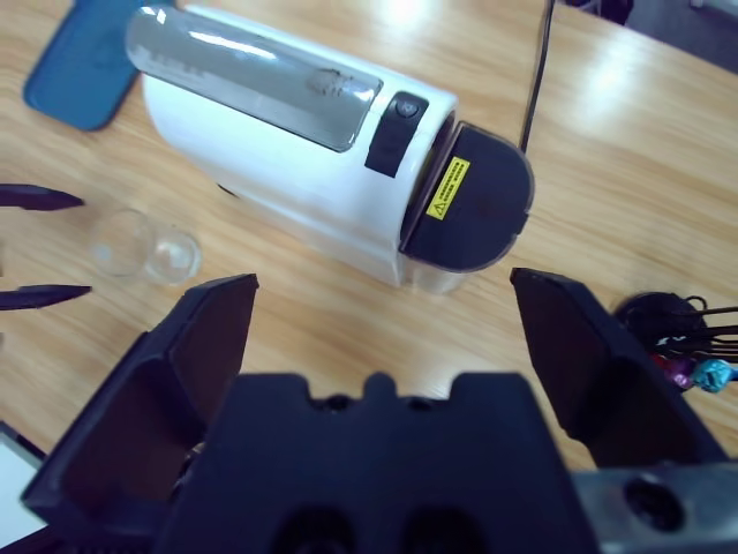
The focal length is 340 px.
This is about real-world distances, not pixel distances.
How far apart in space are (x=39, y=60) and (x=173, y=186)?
305 millimetres

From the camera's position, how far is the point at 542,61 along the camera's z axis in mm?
412

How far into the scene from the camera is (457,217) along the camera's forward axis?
23.7 centimetres

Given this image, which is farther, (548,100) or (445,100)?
(548,100)

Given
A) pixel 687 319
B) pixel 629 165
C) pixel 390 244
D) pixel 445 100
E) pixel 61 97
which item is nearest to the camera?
pixel 445 100

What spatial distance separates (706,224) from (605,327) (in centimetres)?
44.9

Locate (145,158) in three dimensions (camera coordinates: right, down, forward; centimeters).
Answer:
(-30.6, -17.7, 44.7)

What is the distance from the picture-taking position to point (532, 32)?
42.3 cm

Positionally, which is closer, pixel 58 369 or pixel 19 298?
pixel 19 298

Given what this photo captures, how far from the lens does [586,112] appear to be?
16.01 inches

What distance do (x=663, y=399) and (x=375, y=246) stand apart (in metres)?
0.205

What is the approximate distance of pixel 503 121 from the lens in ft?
1.356

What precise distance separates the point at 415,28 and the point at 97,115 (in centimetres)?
44.2

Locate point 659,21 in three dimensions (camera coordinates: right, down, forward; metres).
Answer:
(1.008, -0.979, 1.173)

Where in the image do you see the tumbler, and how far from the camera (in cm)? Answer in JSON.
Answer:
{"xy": [144, 245], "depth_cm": 43.4}

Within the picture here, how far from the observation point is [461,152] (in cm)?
24.0

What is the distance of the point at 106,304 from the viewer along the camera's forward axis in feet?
1.408

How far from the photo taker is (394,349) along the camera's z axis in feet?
1.291

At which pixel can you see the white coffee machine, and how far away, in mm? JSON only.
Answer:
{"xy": [290, 151], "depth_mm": 207}
